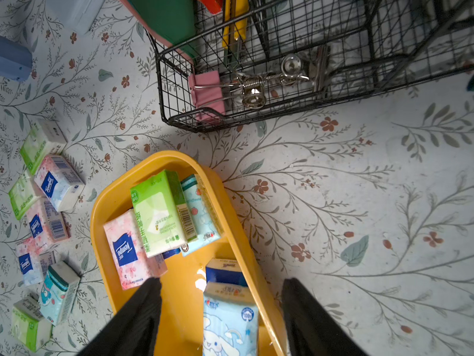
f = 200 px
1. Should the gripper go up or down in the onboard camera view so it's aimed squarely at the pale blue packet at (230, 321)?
Down.
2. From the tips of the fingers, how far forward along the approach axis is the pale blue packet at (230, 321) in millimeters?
~43 mm.
